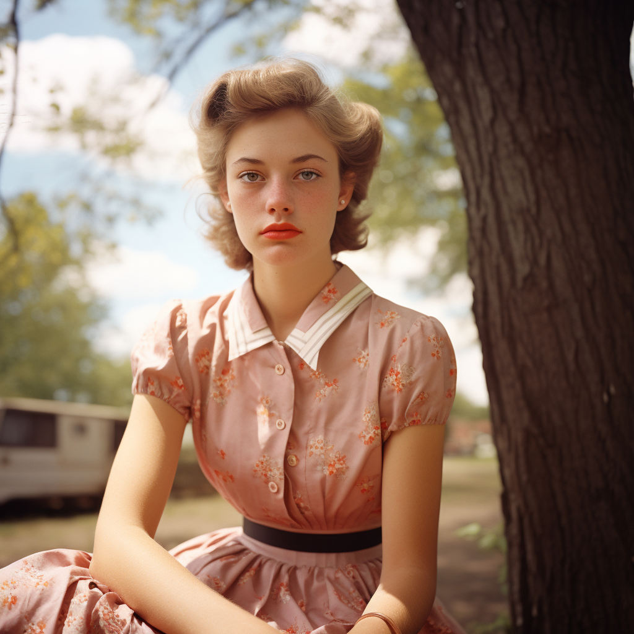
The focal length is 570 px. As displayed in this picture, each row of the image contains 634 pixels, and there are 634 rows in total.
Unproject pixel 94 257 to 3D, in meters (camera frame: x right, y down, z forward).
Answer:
(-2.79, -0.75, 7.15)

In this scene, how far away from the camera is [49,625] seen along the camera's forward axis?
3.65 feet

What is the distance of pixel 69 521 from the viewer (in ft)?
25.9

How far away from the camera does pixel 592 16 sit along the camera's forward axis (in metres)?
2.21

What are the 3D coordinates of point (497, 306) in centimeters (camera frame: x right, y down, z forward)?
(70, -4, 222)

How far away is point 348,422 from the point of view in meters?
1.45

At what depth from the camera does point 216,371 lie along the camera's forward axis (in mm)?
1582

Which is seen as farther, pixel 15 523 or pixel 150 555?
pixel 15 523

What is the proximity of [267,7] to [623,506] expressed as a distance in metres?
4.26

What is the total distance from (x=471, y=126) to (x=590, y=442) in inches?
51.0

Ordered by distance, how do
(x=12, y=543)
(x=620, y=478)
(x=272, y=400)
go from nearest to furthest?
1. (x=272, y=400)
2. (x=620, y=478)
3. (x=12, y=543)

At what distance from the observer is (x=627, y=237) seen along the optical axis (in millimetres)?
2105

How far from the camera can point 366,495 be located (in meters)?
1.46

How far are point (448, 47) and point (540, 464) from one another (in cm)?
170

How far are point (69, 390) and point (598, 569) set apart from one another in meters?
21.9

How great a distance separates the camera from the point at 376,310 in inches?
61.4

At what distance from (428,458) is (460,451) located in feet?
55.5

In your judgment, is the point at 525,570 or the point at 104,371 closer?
the point at 525,570

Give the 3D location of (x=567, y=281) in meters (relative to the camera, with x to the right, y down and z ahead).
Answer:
(0.92, -0.13, 2.10)

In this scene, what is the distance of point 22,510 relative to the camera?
309 inches

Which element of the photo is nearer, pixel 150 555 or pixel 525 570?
pixel 150 555

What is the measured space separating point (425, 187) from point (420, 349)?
8681 millimetres

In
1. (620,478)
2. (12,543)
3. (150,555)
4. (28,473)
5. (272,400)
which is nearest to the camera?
(150,555)
